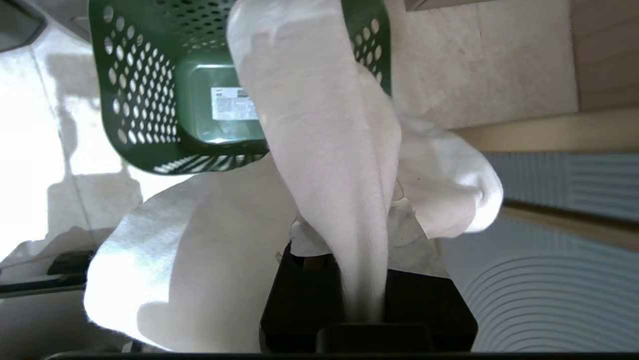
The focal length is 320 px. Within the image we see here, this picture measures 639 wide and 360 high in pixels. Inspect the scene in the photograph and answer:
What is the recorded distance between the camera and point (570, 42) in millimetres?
901

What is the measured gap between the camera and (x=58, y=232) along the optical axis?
0.653 meters

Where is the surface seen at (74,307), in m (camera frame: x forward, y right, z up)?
(0.456, -0.352, -0.183)

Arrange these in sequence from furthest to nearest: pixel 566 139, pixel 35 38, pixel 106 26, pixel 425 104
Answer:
pixel 425 104, pixel 35 38, pixel 106 26, pixel 566 139

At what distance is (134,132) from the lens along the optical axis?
1.530 ft

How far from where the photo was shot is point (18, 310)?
444 millimetres

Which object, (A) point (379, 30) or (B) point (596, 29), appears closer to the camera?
(A) point (379, 30)

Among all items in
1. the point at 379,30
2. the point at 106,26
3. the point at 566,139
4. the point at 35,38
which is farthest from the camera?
the point at 35,38

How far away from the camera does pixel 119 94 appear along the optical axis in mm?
436

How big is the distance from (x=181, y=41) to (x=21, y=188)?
43.4cm

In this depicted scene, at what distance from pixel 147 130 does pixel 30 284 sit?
0.903 ft

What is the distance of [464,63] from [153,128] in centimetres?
73.8

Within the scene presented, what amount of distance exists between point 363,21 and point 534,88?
0.650 meters

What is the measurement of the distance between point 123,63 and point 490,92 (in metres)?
0.835

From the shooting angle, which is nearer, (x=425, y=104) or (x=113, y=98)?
(x=113, y=98)

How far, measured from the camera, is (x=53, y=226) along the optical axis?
65.0cm

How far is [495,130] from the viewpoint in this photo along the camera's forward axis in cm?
47.3

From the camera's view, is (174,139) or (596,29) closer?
(174,139)

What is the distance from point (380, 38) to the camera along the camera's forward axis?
19.00 inches

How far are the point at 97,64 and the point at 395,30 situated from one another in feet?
2.084

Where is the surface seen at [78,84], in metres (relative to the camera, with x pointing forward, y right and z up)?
(0.642, -0.486, 0.190)

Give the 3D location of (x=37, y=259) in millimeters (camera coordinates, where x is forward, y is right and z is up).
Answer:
(641, -568, -160)

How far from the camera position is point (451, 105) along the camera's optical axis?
0.834m
